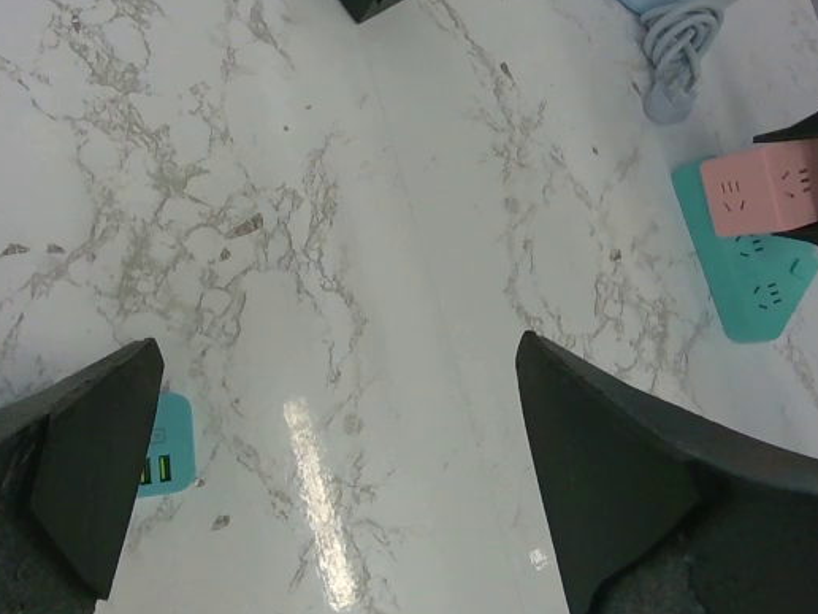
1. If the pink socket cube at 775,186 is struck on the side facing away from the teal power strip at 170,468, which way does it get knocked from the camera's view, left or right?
left
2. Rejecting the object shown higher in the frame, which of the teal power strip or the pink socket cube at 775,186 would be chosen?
the teal power strip
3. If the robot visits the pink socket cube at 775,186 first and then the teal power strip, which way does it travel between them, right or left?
left
